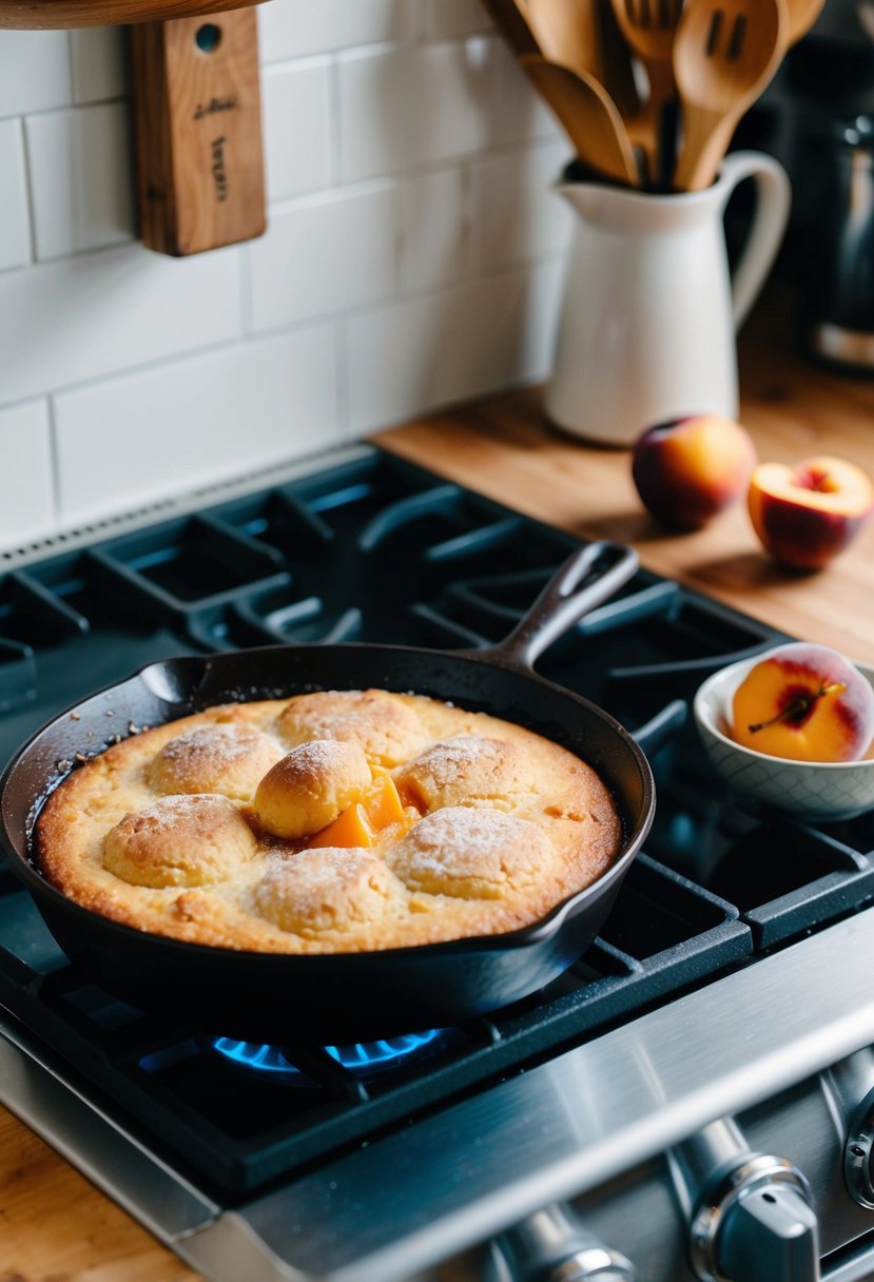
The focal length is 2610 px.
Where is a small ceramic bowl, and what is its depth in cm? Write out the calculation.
Pixel: (778, 771)
Edge pixels: (695, 702), (862, 813)
Apparent span = sqrt((862 - 695)**2 + (813 - 702)**2) = 201 px
True span ~ 9.7 cm
Depth = focal length * true span / apparent span = 2610 * 9.7 / 201 = 126.0 cm
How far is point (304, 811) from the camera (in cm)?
113.7
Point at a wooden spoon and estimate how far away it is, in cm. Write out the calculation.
Pixel: (586, 117)
Edge pixels: (533, 54), (638, 183)
Apparent span = sqrt((638 - 533)**2 + (183 - 54)**2) = 166 px
True span ~ 9.8 cm
Depth = focal length * true span / apparent span = 2610 * 9.8 / 166 = 154.1 cm
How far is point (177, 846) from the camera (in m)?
1.119
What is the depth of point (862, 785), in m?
1.240
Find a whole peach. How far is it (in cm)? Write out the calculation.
Pixel: (693, 468)
Edge pixels: (641, 497), (749, 438)
Apparent span = sqrt((749 - 641)**2 + (497 - 438)**2) = 123 px
True span ~ 7.0 cm
Depth = focal length * true span / apparent span = 2610 * 7.0 / 123 = 148.5 cm
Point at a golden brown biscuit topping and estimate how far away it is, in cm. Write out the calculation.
Pixel: (318, 823)
Edge pixels: (36, 834), (616, 818)
Apparent span = sqrt((616 - 36)**2 + (834 - 818)**2) = 580 px
True span ~ 25.3 cm
Depth = focal length * true span / apparent span = 2610 * 25.3 / 580 = 113.8 cm
